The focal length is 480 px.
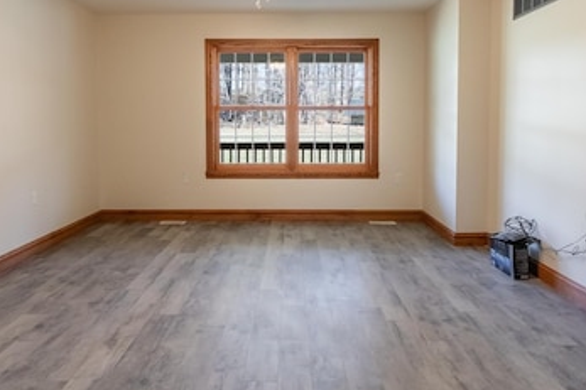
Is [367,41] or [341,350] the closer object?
[341,350]

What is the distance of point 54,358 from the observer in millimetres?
2582

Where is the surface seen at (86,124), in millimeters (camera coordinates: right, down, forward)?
(-2458, -864, 5614)

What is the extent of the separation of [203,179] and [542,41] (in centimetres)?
401

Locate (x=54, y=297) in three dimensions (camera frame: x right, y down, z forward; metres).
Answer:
(-1.68, 0.71, 3.45)

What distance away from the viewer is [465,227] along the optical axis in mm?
4826

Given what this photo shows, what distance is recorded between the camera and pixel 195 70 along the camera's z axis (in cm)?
578

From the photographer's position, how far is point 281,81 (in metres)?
5.96

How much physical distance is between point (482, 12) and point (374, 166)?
2.20 m

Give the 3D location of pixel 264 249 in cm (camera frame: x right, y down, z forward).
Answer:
(-28, 50, 469)

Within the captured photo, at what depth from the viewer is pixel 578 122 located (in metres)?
3.23

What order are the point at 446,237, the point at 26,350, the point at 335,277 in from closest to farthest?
the point at 26,350, the point at 335,277, the point at 446,237

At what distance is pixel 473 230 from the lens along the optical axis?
483cm

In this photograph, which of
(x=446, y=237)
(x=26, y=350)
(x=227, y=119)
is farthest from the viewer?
(x=227, y=119)

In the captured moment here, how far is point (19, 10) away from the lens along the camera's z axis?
4060 mm

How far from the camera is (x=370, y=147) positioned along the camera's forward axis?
596cm

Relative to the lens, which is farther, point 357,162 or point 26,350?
point 357,162

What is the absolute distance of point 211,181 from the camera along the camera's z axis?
5987 millimetres

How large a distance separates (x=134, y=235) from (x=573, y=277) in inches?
162

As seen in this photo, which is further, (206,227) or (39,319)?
(206,227)

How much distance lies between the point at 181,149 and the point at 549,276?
13.8 ft

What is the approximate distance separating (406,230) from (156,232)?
2811 millimetres

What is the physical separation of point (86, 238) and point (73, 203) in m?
0.51
